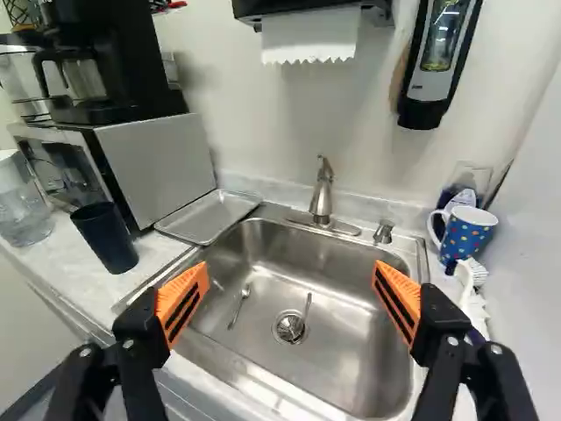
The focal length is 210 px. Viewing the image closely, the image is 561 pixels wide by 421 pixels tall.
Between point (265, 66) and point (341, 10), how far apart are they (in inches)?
13.08

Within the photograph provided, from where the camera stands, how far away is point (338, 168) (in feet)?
2.243

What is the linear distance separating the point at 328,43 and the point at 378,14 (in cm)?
10.9

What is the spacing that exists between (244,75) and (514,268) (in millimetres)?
831

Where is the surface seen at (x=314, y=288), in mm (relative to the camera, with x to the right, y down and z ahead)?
(84, 234, 699)

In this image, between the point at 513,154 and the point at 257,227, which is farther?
the point at 257,227

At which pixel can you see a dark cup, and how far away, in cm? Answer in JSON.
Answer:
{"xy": [107, 240], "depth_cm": 45.6}

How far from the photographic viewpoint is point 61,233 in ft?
2.112

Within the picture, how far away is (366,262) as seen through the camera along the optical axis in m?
0.606

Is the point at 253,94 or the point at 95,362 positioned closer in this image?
the point at 95,362

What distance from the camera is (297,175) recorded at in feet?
2.484

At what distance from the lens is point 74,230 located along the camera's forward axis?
0.659m

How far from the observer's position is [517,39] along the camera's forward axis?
382 mm

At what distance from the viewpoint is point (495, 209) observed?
47.6 centimetres

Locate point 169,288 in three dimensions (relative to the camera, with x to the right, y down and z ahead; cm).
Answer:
(-7.9, 4.6, 13.6)

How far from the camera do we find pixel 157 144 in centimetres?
60.2

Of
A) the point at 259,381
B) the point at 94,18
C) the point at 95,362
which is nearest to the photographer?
the point at 95,362

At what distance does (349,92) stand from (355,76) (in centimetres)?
3.8
